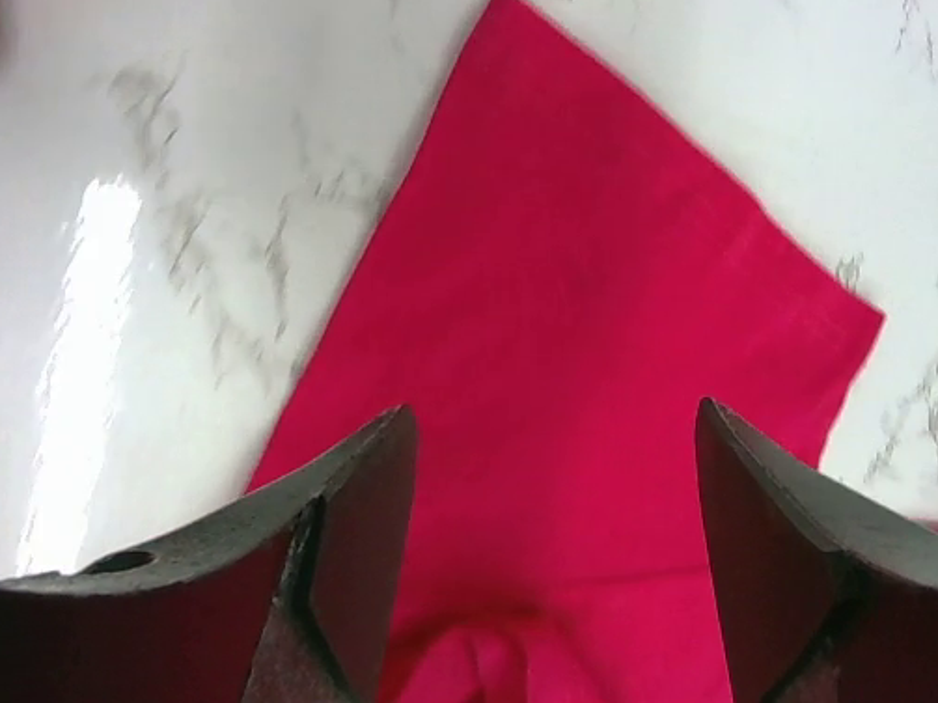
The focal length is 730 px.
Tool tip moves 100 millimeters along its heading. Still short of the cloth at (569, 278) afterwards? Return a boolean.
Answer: false
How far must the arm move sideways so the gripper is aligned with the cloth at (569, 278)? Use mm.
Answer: right 5 millimeters
